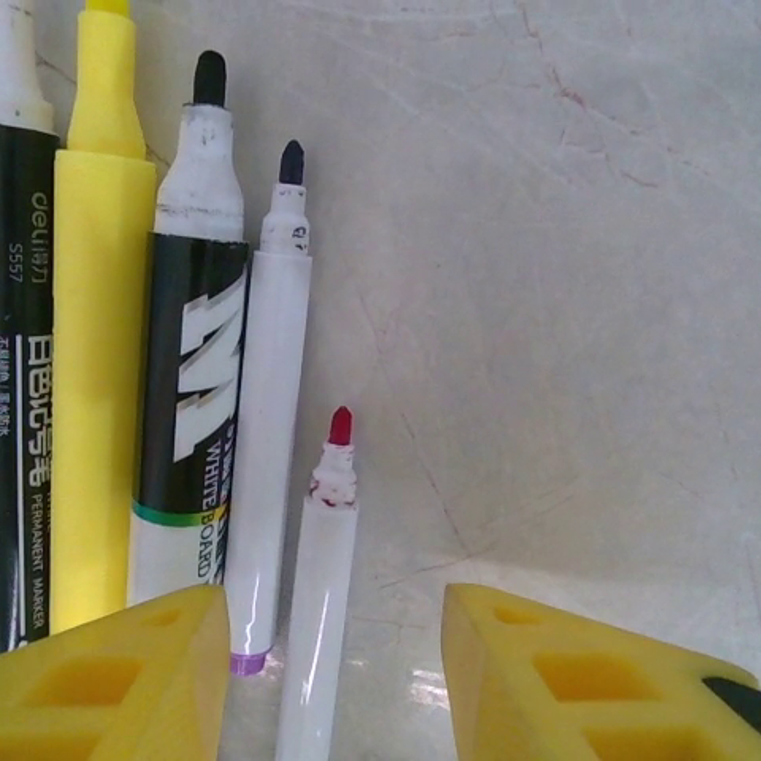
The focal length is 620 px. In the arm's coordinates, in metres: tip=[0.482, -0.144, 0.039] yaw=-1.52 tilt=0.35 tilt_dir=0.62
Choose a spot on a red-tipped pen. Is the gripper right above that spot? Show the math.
Red-tipped pen: pixel (327, 547)
Where the gripper would land: (349, 579)
Error right in the picture ≈ -0.004 m
Error up in the picture ≈ 0.005 m
Picture right, in the arm's axes = (cos(yaw), sin(yaw)) = (cos(-1.52), sin(-1.52)) = (0.051, -0.999)
Picture up, in the arm's axes = (-sin(yaw), cos(yaw)) = (0.999, 0.051)
Move = error right · picture right + error up · picture up = -0.004 · (0.051, -0.999) + 0.005 · (0.999, 0.051) = (0.005, 0.004) m
Target = tip + move = (0.482, -0.144) + (0.005, 0.004) = (0.487, -0.140) m
Length of the move = √(0.005² + 0.004²) = 0.006 m
Lined up (within 0.02 m)? 0.006 < 0.02, so yes
